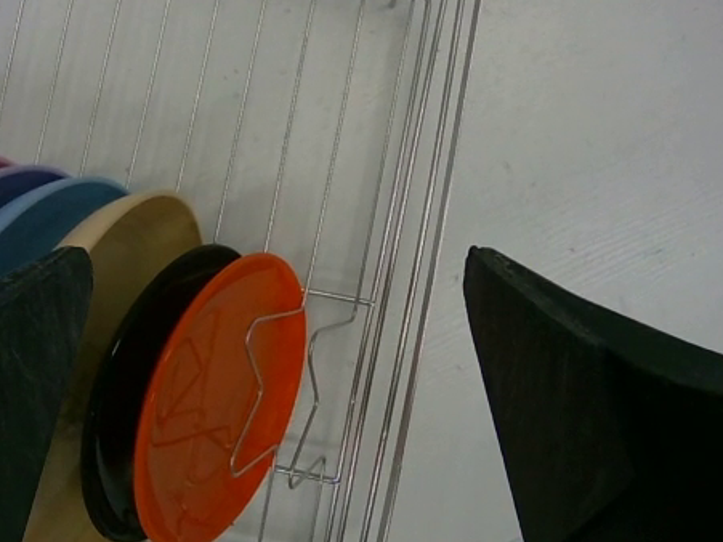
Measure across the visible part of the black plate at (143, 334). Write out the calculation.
Physical size ~ 12.3 cm
Opposite edges: (97, 528), (189, 251)
Size in pixels = sqrt((189 - 97)**2 + (528 - 251)**2) = 292 px
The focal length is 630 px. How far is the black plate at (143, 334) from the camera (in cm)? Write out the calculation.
Depth = focal length * physical size / size in pixels = 630 * 12.3 / 292 = 26.5 cm
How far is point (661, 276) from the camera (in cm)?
39.3
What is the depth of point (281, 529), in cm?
38.6
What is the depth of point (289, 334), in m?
0.349
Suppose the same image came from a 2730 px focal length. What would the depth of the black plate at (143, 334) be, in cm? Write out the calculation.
Depth = focal length * physical size / size in pixels = 2730 * 12.3 / 292 = 115.0 cm
